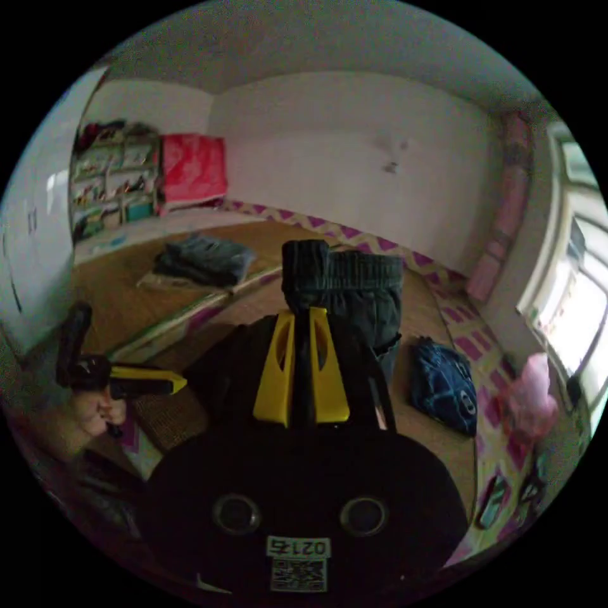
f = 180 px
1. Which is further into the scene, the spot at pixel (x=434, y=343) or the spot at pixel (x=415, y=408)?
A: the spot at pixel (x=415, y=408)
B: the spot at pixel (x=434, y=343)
B: the spot at pixel (x=434, y=343)
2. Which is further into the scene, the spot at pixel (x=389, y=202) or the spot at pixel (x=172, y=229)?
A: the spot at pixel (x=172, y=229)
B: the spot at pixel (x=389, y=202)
B: the spot at pixel (x=389, y=202)
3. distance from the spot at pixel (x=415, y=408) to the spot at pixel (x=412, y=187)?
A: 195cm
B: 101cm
A: 195cm
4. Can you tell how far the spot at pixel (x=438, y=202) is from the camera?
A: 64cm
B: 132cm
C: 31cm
B: 132cm
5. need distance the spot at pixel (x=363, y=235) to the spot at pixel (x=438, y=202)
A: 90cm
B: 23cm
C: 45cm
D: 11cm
A: 90cm
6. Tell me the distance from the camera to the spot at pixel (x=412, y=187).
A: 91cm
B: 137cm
B: 137cm
